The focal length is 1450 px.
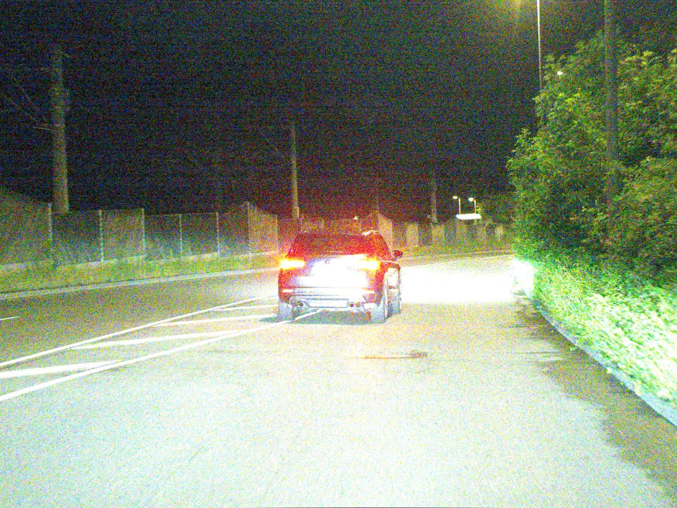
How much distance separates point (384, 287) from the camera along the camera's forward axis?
2298 centimetres

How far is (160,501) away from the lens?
8392 millimetres

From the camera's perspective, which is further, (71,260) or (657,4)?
(657,4)

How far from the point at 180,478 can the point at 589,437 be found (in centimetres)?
360

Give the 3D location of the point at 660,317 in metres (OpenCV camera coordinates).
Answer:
(3.07, 0.60, 13.77)

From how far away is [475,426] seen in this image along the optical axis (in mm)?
11709

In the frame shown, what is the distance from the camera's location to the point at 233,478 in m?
9.16

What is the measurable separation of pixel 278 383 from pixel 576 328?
7084mm

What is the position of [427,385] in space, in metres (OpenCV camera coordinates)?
(0.90, 1.32, 14.64)

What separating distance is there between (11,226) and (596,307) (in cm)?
2114

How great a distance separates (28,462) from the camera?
9.70 metres

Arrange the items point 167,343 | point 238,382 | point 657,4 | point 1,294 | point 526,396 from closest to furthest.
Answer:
1. point 526,396
2. point 238,382
3. point 167,343
4. point 1,294
5. point 657,4

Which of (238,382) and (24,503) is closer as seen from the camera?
(24,503)

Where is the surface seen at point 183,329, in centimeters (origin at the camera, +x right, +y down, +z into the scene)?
(-242, 118, 2278)

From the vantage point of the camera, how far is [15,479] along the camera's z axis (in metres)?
9.11

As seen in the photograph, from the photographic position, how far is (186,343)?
1986 cm

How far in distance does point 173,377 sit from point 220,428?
398cm

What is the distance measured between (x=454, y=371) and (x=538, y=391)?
79.6 inches

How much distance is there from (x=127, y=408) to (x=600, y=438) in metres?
4.17

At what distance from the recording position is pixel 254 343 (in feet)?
65.5

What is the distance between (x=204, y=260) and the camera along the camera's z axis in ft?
168

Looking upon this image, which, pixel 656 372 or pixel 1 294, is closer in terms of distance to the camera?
pixel 656 372

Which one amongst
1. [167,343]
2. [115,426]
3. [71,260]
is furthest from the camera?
[71,260]
